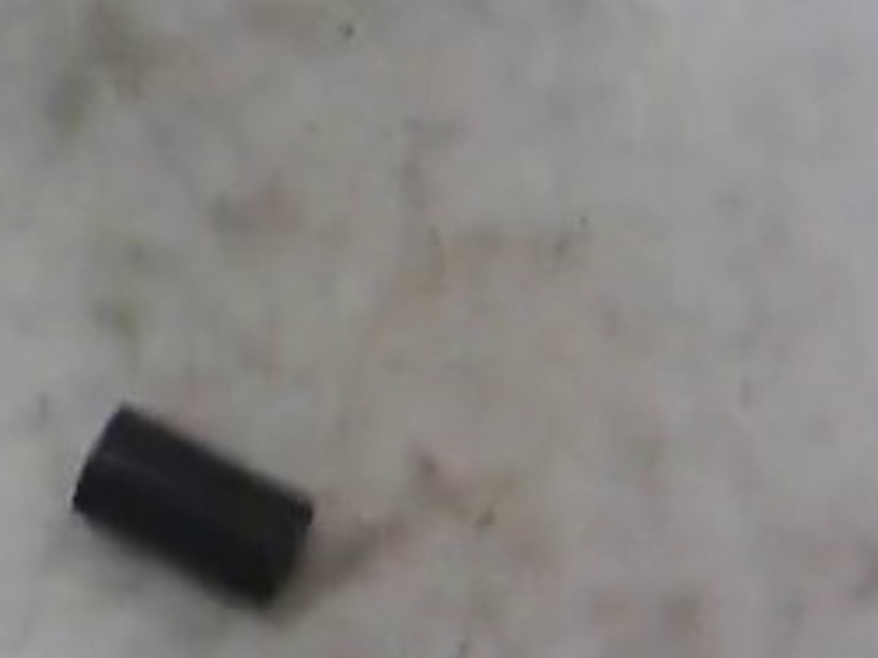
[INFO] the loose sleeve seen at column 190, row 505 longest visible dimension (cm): 4
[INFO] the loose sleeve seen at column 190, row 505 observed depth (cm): 25
